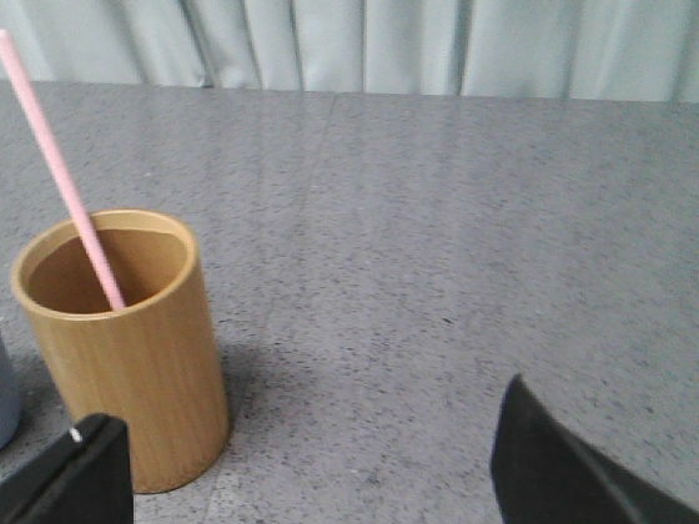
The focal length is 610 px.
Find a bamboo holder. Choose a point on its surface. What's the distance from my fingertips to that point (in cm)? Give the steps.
Where the fingertips would meet: at (311, 453), depth ~ 11.7 cm
Bamboo holder: at (135, 348), depth ~ 26.3 cm
Forward = object depth - fingertip depth = 26.3 - 11.7 = 14.6 cm
Right of the fingertips ~ -7.1 cm
Down from the fingertips ~ -0.5 cm
Total distance = sqrt(forward**2 + right**2 + down**2) = sqrt(14.6**2 + (-7.1)**2 + (-0.5)**2) = 16.2 cm
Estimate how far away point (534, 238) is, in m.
0.486
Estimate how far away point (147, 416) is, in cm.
29.2
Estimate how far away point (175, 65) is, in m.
0.728
